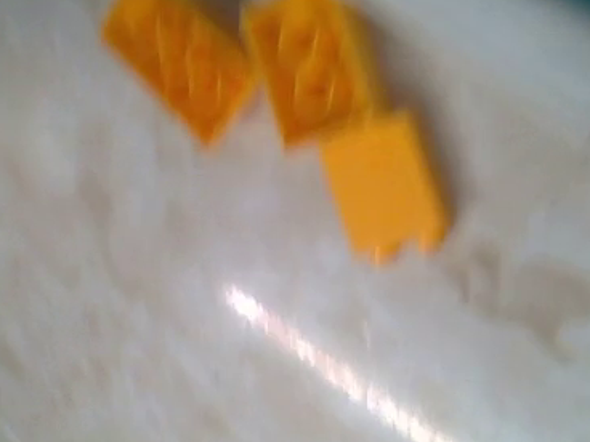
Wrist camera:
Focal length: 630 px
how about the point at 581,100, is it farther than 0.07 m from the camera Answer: yes
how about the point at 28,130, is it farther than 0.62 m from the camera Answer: no
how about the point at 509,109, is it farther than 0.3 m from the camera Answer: no
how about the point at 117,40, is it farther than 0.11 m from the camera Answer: yes
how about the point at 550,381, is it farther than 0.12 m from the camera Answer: yes
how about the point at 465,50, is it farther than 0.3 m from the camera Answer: no
